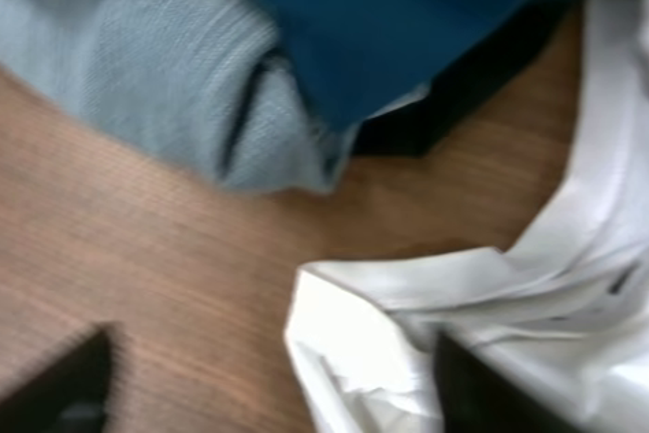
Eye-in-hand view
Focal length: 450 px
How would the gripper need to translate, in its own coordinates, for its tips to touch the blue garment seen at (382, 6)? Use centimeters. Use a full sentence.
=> Using the gripper's own axes, the move from the fingertips to the blue garment seen at (382, 6) is 2.2 centimeters right, 6.6 centimeters up and 2.6 centimeters forward.
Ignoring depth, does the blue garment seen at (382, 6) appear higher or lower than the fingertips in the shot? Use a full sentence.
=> In the shot, the blue garment seen at (382, 6) appears higher than the fingertips.
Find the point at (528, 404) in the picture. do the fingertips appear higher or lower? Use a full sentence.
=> In the picture, the fingertips appear higher than the point at (528, 404).
